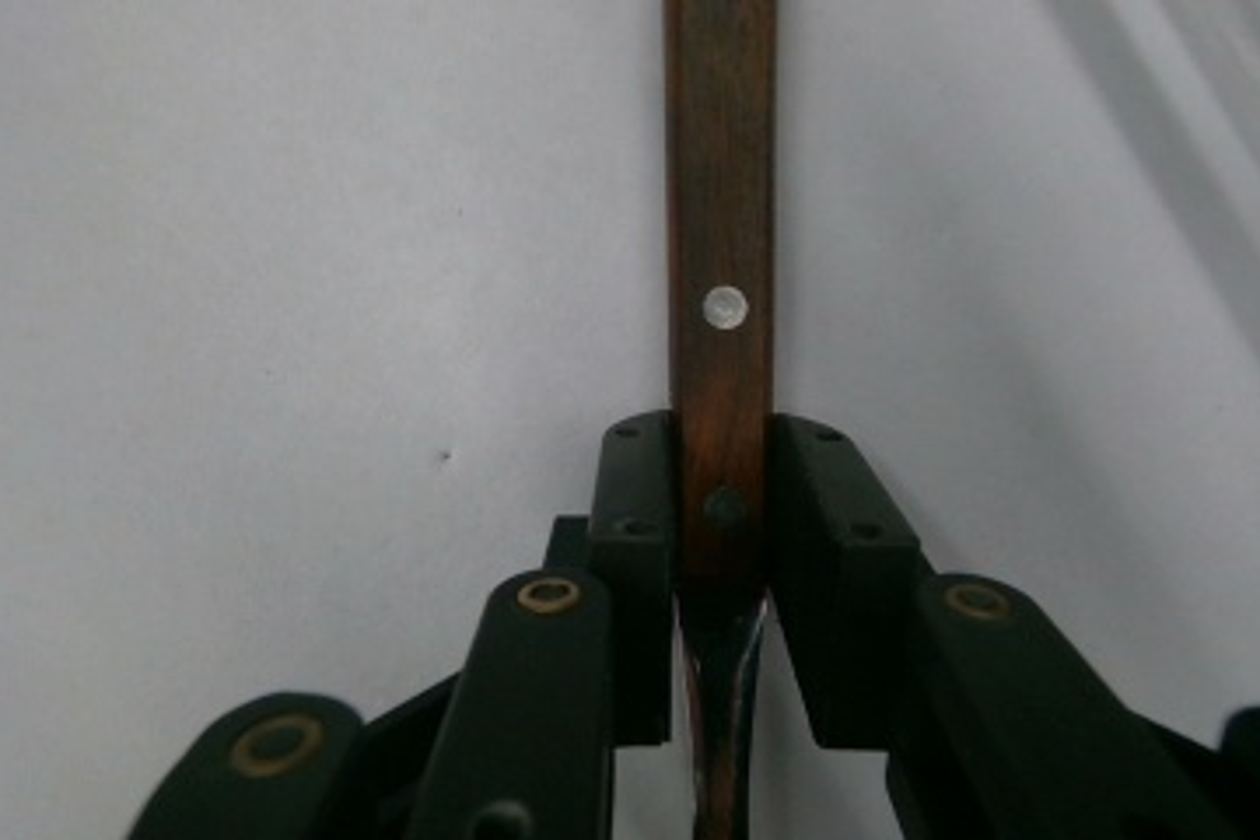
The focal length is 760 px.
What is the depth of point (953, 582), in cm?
6.7
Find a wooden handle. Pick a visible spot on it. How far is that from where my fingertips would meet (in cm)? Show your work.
Where the fingertips would meet: at (703, 464), depth: about 11.2 cm
Wooden handle: at (712, 397), depth: about 8.6 cm
Forward = object depth - fingertip depth = 8.6 - 11.2 = -2.6 cm
Right of the fingertips: about -0.1 cm
Down from the fingertips: about -0.9 cm
Total distance = sqrt(forward^2 + right^2 + down^2) = sqrt((-2.6)^2 + (-0.1)^2 + (-0.9)^2) = 2.8 cm
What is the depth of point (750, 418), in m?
0.086
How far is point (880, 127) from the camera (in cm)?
11.0
